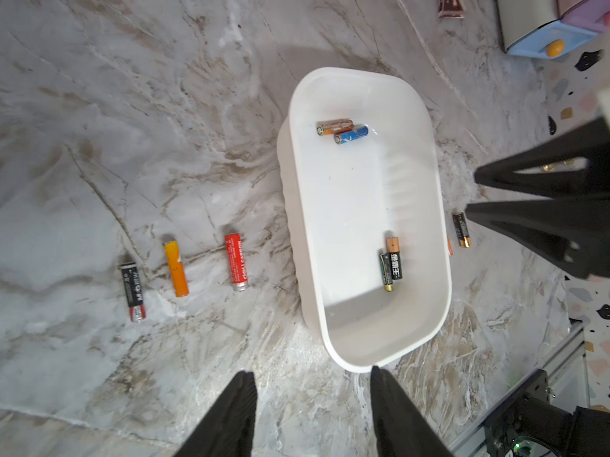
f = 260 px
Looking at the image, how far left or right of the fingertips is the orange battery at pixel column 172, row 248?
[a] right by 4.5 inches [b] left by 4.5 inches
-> b
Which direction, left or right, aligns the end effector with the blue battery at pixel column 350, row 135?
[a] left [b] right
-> b
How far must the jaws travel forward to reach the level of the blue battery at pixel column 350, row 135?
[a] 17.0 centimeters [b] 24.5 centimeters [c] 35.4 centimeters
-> b
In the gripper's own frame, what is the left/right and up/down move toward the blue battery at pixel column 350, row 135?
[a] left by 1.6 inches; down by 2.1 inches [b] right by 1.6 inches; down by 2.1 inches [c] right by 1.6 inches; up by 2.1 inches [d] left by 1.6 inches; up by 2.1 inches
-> c
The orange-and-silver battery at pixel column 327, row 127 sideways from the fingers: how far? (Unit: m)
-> right by 0.014 meters
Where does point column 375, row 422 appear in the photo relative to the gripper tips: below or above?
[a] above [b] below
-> b
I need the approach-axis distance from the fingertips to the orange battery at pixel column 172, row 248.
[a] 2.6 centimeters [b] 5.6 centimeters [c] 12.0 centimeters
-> c
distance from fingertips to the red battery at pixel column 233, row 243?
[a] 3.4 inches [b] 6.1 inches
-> b
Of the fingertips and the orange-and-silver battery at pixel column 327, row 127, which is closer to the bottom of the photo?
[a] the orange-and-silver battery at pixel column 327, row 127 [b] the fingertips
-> b
